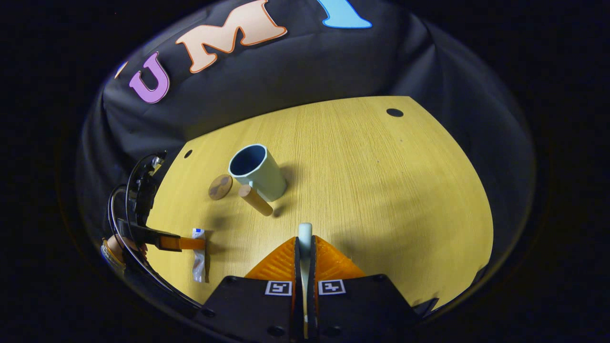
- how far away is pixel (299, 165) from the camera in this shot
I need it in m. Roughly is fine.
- The depth is 0.32 m.
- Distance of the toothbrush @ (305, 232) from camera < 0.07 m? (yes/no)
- No.
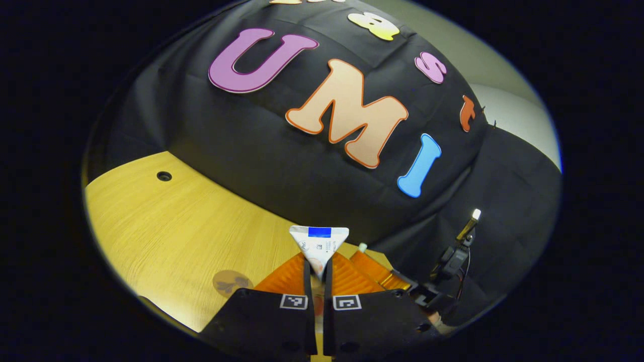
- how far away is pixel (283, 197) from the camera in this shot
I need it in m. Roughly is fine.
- The depth is 0.52 m.
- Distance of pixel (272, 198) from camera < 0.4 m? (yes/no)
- No.
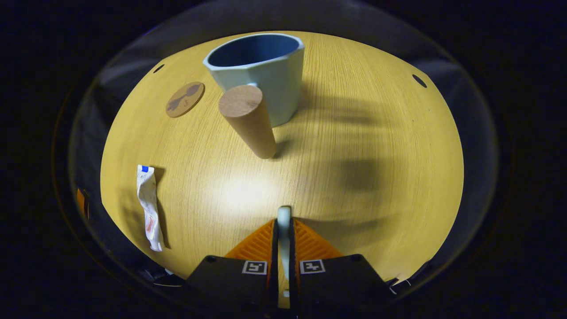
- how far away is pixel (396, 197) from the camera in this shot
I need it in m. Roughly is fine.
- The depth is 0.13 m.
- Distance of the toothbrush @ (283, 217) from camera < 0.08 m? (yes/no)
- No.
